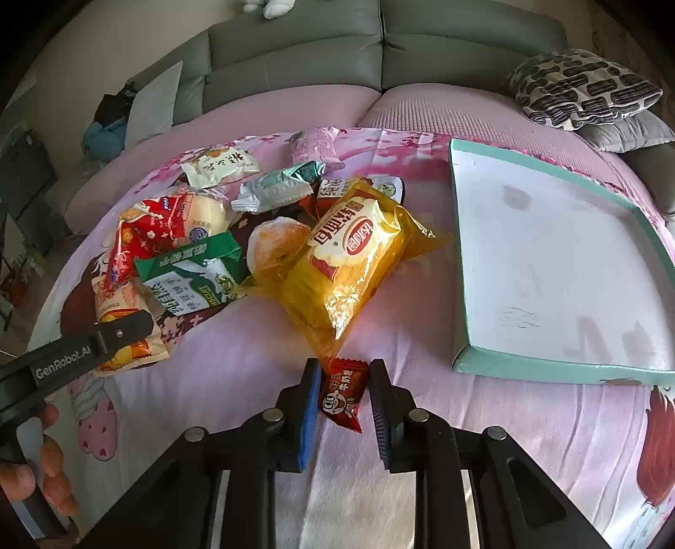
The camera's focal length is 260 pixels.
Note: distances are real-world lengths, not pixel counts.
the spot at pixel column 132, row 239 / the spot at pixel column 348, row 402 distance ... 18.0 centimeters
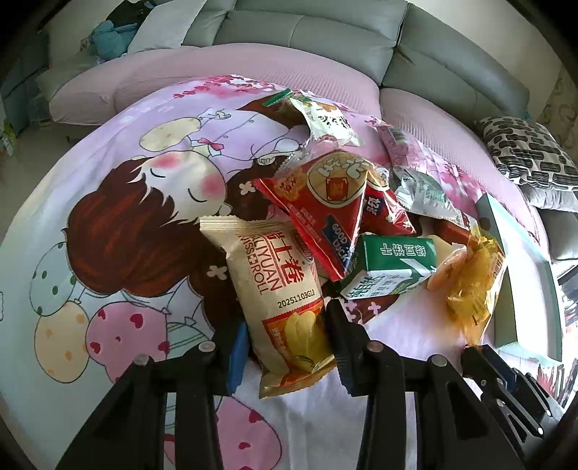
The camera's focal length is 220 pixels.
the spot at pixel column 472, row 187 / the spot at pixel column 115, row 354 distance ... 48.9 centimeters
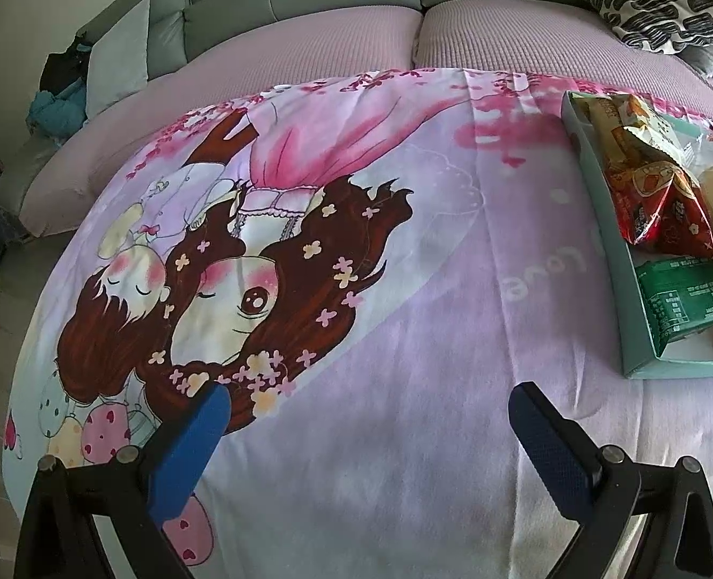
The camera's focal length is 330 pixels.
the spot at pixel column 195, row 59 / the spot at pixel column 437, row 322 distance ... 100.6 centimeters
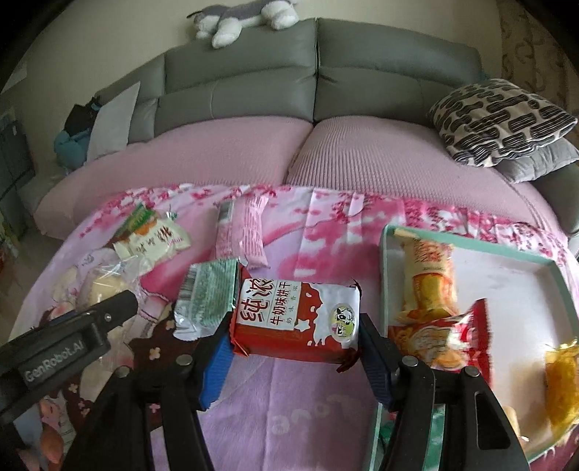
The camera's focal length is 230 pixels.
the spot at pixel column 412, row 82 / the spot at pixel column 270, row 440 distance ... 102.4 centimeters
